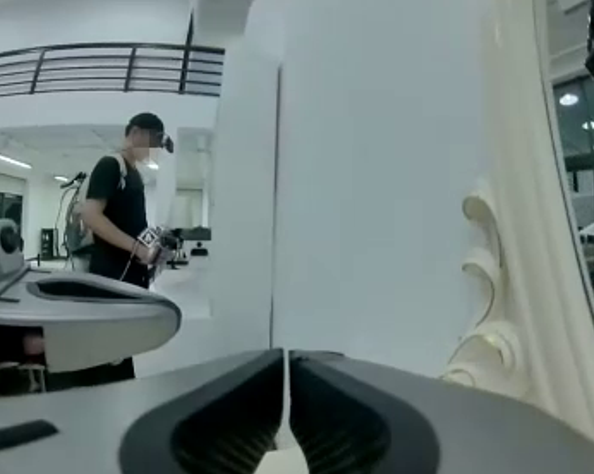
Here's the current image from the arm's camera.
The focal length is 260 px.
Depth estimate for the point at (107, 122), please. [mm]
2675

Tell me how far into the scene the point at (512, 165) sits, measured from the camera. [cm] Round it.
18

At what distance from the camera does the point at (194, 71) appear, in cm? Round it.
304

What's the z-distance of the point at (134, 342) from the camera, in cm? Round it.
12

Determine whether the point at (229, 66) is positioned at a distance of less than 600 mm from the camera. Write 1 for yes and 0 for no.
0

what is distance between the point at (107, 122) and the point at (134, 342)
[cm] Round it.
379

